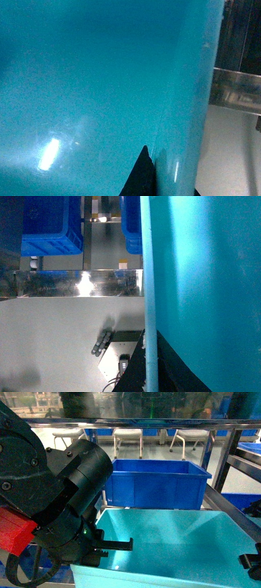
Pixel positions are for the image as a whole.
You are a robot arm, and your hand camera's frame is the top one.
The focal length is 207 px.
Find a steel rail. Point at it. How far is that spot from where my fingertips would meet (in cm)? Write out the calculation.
Where the fingertips would meet: pixel (152, 152), depth ≈ 10.1 cm
Steel rail: pixel (253, 95), depth ≈ 20.4 cm
Ahead = object depth − fingertip depth = 20.4 − 10.1 = 10.3 cm
Right of the fingertips ≈ 11.0 cm
Down from the fingertips ≈ -3.2 cm
Distance = √(ahead² + right² + down²) = √(10.3² + 11.0² + (-3.2)²) = 15.4 cm
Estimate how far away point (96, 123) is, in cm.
16.5
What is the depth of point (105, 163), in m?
0.16
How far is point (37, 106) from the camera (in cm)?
17.5
